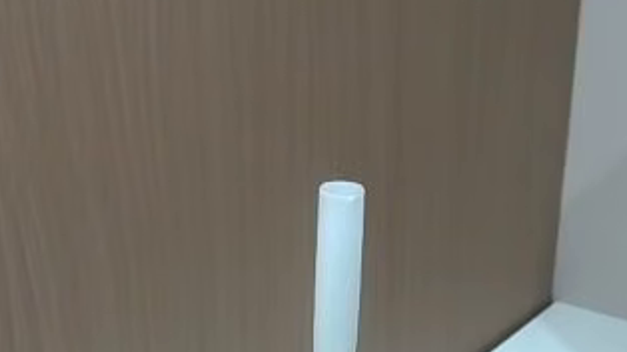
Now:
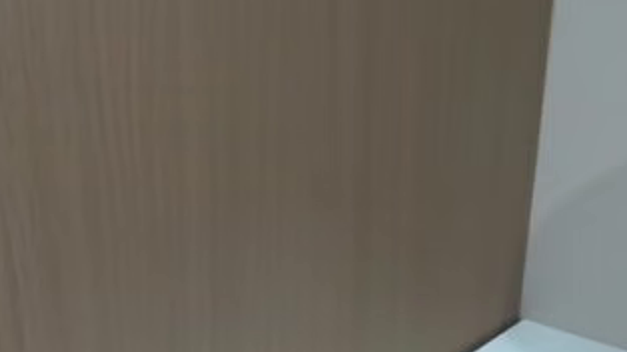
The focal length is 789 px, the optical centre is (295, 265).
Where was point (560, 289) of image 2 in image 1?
[595, 268]
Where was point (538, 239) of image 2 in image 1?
[571, 216]
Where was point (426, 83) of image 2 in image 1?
[460, 54]
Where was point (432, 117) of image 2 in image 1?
[466, 91]
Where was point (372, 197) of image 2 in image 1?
[406, 179]
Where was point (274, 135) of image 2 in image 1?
[305, 115]
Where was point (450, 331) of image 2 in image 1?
[483, 316]
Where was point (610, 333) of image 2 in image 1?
out of view
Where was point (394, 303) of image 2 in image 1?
[428, 290]
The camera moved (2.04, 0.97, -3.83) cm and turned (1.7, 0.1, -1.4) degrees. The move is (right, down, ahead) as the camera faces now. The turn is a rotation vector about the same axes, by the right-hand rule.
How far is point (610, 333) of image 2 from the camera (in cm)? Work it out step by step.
In image 1: out of view, so can't triangulate
Depth ≈ 77.2 cm
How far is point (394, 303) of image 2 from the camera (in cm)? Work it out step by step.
In image 1: (428, 290)
Lens distortion: small
Corrected for the turn = (428, 290) rotated by (-1.7, -0.1, 1.4) degrees = (426, 317)
Parallax in x = 426 − 394 = 32 px
Pixels from centre = 426 − 295 = 131 px
Depth = (focal length × move right − pixels from centre × move ahead) ÷ parallax = (789 × 2.04 − 131 × (-3.83)) ÷ 32 = (1609.56 − (-501.73)) ÷ 32 = 2111.29 ÷ 32 = 66.0 cm
